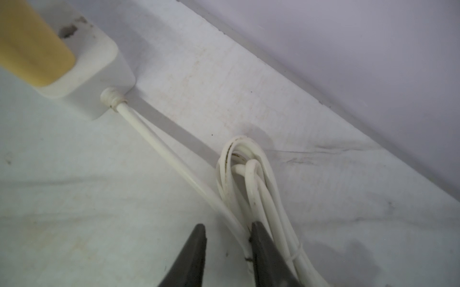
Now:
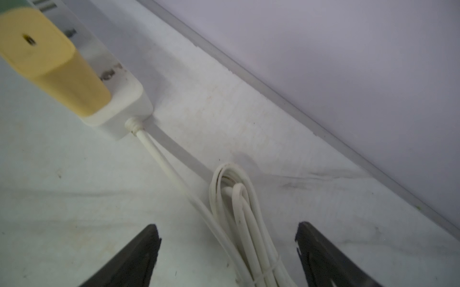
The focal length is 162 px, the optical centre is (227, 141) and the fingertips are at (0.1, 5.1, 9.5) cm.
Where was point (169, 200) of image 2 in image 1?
[154, 184]
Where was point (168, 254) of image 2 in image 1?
[155, 247]
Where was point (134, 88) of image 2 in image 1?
[105, 48]
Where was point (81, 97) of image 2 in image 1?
[33, 59]
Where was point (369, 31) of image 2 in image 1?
out of view
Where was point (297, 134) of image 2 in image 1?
[301, 103]
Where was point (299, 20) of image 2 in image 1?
out of view
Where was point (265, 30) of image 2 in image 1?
out of view
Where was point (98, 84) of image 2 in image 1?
[54, 41]
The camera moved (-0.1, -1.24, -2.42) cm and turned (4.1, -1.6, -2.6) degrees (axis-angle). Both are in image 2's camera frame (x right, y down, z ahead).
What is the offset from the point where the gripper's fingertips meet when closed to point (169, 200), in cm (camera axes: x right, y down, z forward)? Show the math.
Match in image 1: (154, 184)
Lens distortion: small
Without the rotation = (154, 184) rotated by (-4.1, 1.6, 2.6) degrees = (156, 193)
Shift in x = 156 − 169 = -13 px
Pixels from centre = 156 − 227 = -71 px
Depth = (focal length × move right − pixels from centre × move ahead) ÷ shift = (162 × (-0.1) − (-71) × (-2.42)) ÷ (-13) = (-16.2 − 171.82) ÷ (-13) = -188.02 ÷ (-13) = 14.5 cm
Right of the camera ≈ -5.2 cm
Down from the camera ≈ 4.9 cm
From the fingertips = (right, down, depth) − fingertips = (-5.2, 4.9, 14.5) − (0.1, 5.1, 9.5) = (-5.3, -0.2, 5.0) cm
Between the fingers? no
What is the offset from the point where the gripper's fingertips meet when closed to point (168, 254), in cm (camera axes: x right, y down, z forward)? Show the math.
Match in image 1: (155, 247)
Lens distortion: small
Without the rotation = (155, 247) rotated by (-4.1, 1.6, 2.6) degrees = (152, 259)
Shift in x = 152 − 168 = -16 px
Pixels from centre = 152 − 227 = -75 px
Depth = (focal length × move right − pixels from centre × move ahead) ÷ shift = (162 × (-0.1) − (-75) × (-2.42)) ÷ (-16) = (-16.2 − 181.5) ÷ (-16) = -197.7 ÷ (-16) = 12.4 cm
Right of the camera ≈ -4.6 cm
Down from the camera ≈ 8.1 cm
From the fingertips = (right, down, depth) − fingertips = (-4.6, 8.1, 12.4) − (0.1, 5.1, 9.5) = (-4.7, 3.0, 2.9) cm
Between the fingers? no
